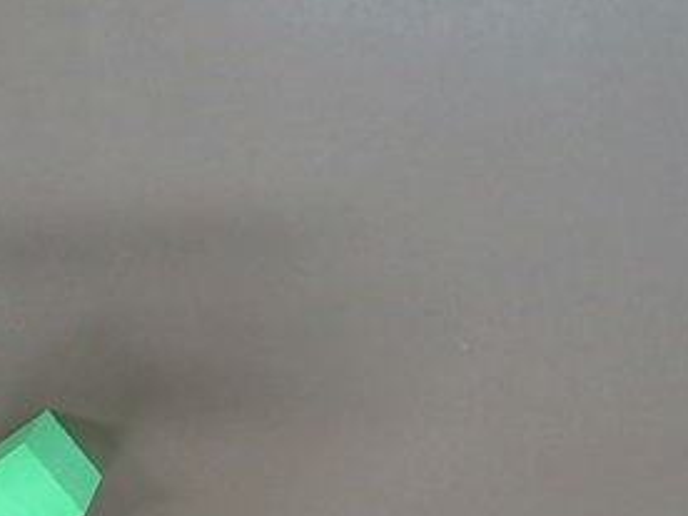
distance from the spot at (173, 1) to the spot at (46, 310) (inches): 8.5
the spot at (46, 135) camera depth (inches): 24.1
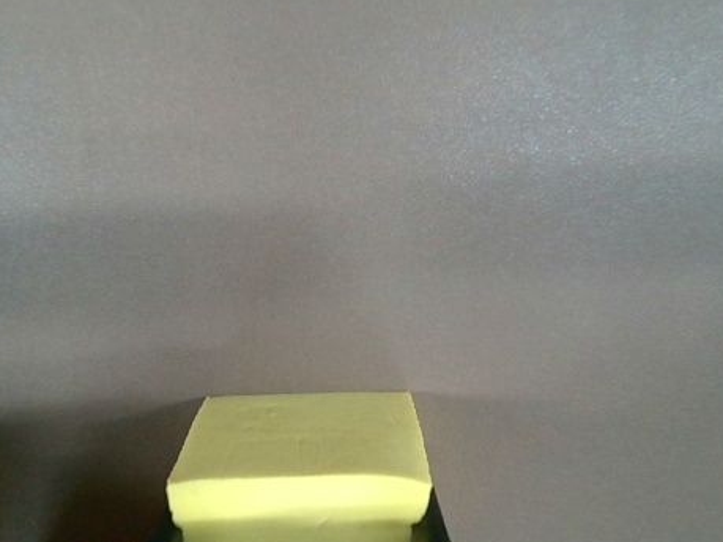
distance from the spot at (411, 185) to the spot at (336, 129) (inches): 1.1
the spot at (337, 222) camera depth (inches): 7.1
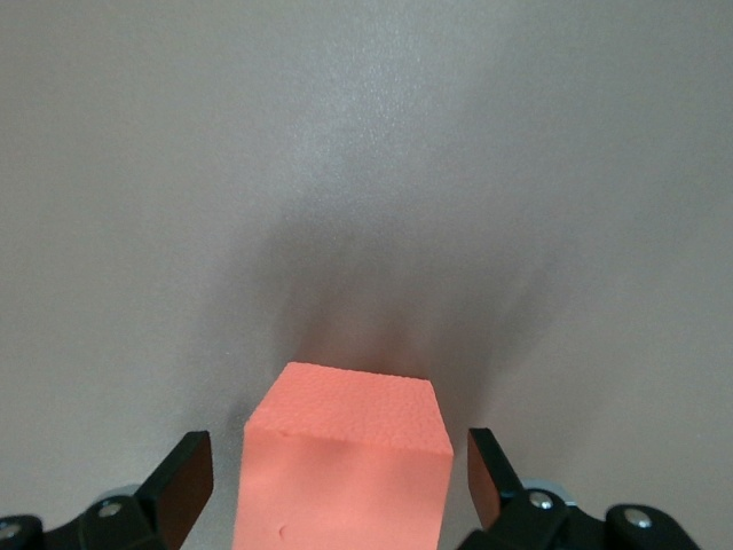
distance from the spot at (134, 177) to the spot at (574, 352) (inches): 7.4
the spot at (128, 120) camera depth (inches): 6.6
